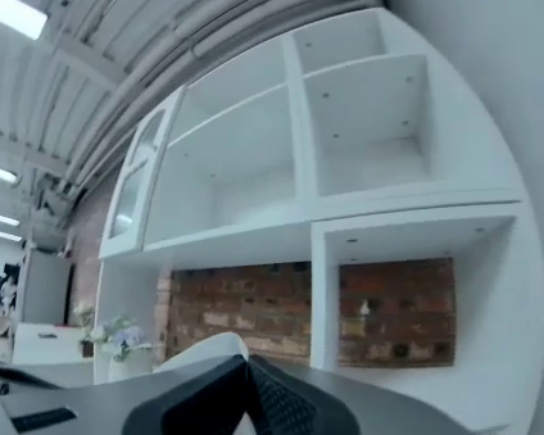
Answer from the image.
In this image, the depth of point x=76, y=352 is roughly 605 mm.
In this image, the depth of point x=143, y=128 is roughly 700 mm.
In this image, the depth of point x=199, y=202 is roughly 631 mm.
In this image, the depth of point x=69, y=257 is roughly 1737 mm.
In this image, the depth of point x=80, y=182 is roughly 1908 mm.
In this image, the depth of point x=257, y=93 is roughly 687 mm.
